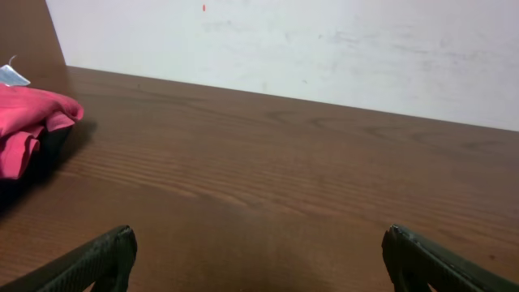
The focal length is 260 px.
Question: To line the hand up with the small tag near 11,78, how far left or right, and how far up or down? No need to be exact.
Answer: 13in left and 0in up, roughly.

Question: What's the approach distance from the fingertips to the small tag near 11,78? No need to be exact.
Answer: The small tag near 11,78 is 11in ahead.

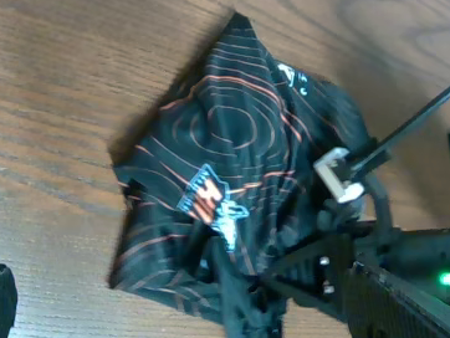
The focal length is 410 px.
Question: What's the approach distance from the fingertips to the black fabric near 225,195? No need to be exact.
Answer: The black fabric near 225,195 is 8in ahead.

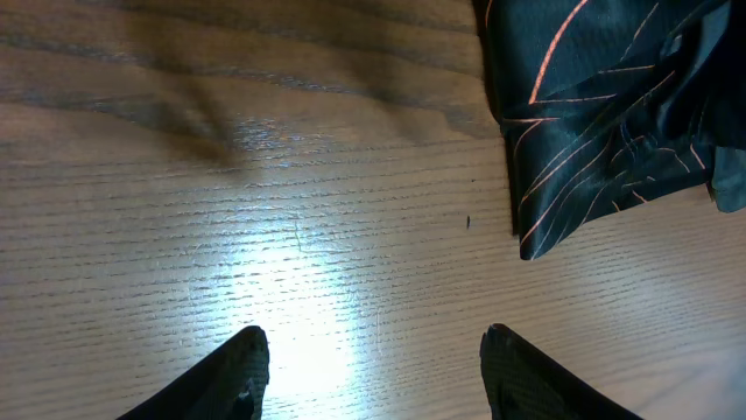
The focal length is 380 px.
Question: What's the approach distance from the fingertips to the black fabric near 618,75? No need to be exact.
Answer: The black fabric near 618,75 is 4in ahead.

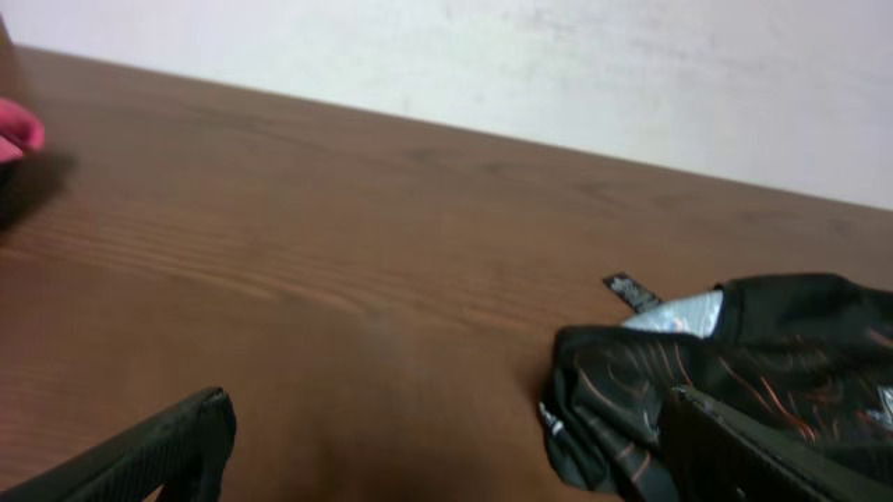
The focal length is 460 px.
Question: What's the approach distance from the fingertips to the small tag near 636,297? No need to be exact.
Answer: The small tag near 636,297 is 10in ahead.

